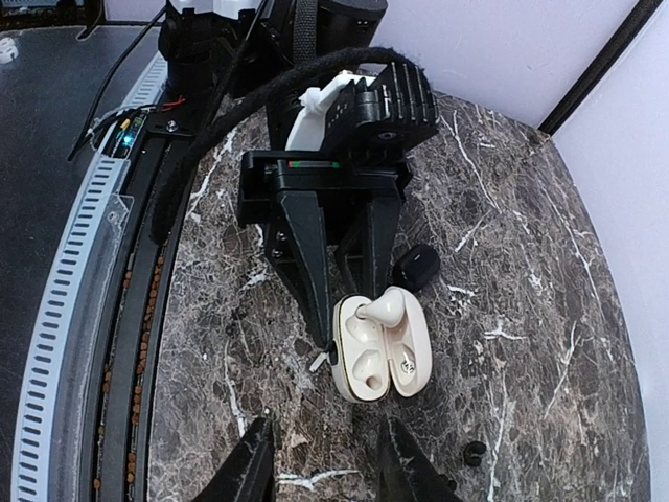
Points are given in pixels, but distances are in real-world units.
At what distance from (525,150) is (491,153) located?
121mm

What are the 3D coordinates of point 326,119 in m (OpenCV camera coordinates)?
(0.001, -0.059, 0.153)

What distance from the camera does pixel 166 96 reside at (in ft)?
1.37

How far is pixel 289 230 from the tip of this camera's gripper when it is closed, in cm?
10.6

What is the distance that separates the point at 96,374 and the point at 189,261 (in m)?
0.14

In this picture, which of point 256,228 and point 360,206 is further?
point 256,228

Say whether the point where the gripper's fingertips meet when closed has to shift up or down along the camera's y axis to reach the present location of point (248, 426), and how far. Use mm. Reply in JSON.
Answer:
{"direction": "down", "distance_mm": 94}

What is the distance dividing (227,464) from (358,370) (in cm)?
10.0

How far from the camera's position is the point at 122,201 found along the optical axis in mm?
336

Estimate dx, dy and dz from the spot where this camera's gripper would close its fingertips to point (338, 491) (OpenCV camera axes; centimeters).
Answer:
(1.1, 15.4, 16.9)

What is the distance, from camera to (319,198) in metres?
0.19

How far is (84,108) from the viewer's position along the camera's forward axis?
382mm

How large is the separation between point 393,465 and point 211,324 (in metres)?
0.26

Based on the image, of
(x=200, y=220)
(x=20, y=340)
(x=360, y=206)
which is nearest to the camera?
(x=360, y=206)

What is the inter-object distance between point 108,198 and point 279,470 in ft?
1.04

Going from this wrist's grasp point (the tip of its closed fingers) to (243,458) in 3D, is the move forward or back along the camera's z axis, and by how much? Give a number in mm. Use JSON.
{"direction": "back", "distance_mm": 23}

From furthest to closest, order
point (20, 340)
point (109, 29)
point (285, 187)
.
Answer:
1. point (109, 29)
2. point (20, 340)
3. point (285, 187)

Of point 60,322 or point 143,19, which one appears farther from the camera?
point 143,19

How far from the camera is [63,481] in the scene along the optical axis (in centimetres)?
19.7

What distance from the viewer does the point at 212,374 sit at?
0.29 metres

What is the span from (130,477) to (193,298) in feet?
0.57

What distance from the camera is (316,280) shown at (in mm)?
174

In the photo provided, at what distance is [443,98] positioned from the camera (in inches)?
24.26

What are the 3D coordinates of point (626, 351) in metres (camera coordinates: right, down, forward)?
(0.508, 0.168, 0.437)

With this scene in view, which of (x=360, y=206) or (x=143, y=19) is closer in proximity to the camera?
(x=360, y=206)

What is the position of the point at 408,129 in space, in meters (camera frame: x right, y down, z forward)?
(0.031, -0.045, 0.125)

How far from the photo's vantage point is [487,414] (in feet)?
1.09
